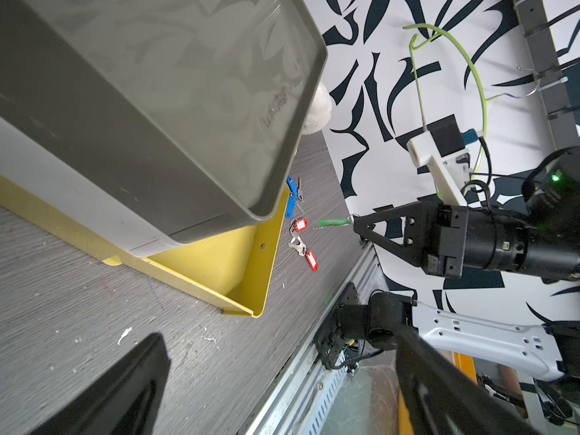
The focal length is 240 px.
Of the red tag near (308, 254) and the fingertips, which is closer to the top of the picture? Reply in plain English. The red tag near (308, 254) is closer to the top edge than the fingertips.
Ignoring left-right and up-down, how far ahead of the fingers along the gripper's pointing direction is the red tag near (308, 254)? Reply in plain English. 0.35 m in the pointing direction.
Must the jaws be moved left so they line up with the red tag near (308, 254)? No.
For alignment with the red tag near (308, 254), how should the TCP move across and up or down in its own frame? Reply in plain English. You'd move 0.06 m right and 0.22 m down.
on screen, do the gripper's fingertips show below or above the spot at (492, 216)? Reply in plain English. The gripper's fingertips appear below the spot at (492, 216) in the camera image.
